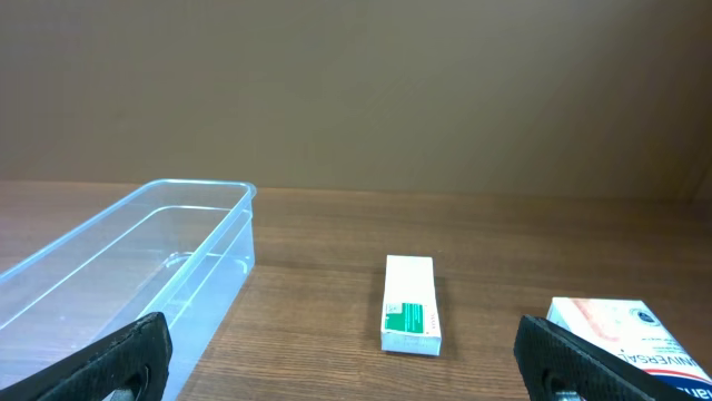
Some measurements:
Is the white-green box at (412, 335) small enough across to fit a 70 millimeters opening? yep
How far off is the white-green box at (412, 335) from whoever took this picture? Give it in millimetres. 307 millimeters
